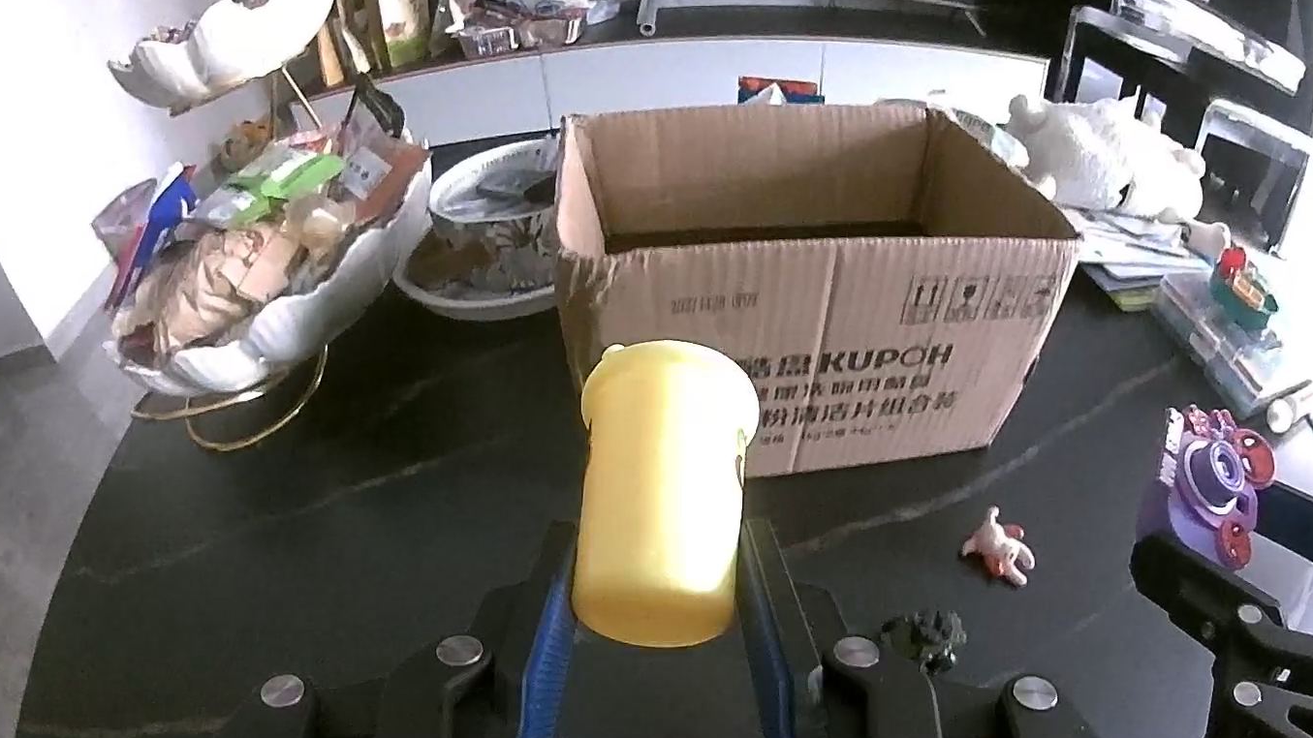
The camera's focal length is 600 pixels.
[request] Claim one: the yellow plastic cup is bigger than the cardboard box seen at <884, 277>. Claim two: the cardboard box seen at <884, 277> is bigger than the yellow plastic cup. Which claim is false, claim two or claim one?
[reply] Claim one
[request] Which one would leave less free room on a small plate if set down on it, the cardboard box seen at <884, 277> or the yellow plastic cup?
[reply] The cardboard box
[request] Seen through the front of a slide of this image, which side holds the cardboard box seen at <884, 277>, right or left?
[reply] Right
